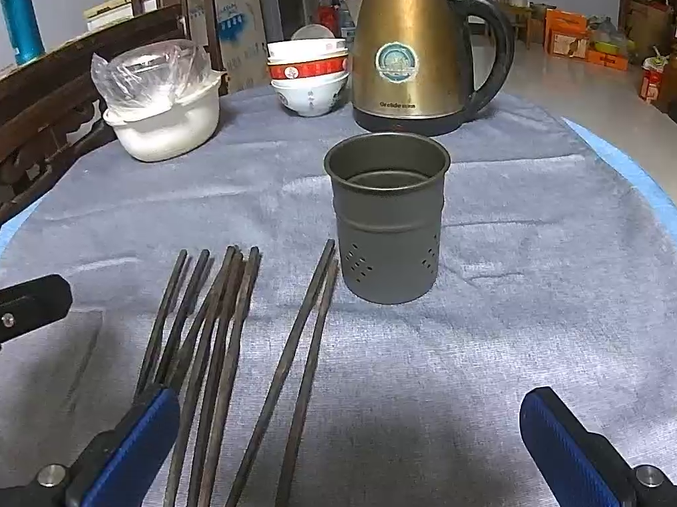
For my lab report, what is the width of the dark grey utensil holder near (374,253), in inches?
2.7

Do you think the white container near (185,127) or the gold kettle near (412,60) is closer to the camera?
gold kettle

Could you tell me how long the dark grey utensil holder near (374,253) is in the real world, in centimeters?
12.4

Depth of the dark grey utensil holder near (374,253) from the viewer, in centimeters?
26.9

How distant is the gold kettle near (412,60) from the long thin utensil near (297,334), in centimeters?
35.0

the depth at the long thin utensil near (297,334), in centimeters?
28.1

